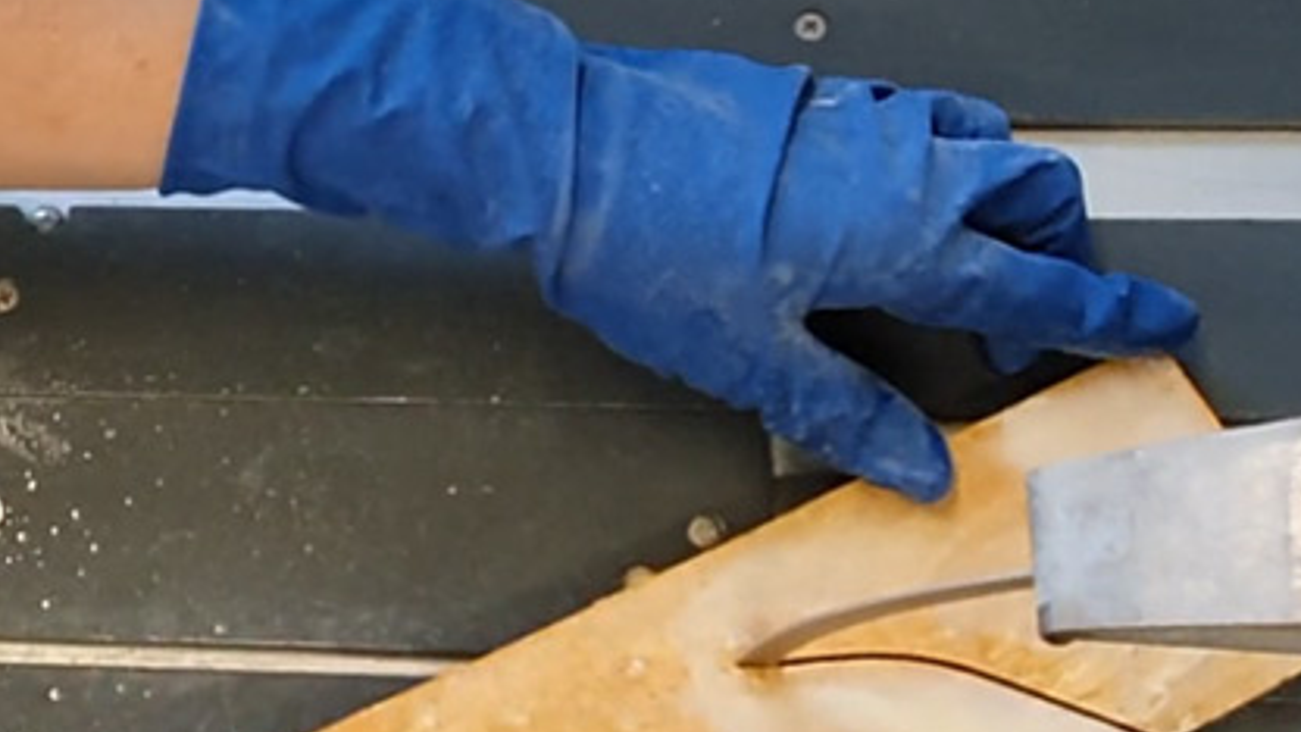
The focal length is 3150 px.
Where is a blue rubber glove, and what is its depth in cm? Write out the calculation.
Pixel: (658, 189)
Endpoints: (198, 48), (1183, 339)
Apparent size = √((1183 − 198)² + (339 − 48)²) = 1027 px
True size ≈ 29.0 cm
Distance from the camera = focal length × true size / apparent size = 3150 × 29.0 / 1027 = 88.9 cm
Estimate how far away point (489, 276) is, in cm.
94.6
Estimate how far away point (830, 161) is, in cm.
88.0
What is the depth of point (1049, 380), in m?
0.909
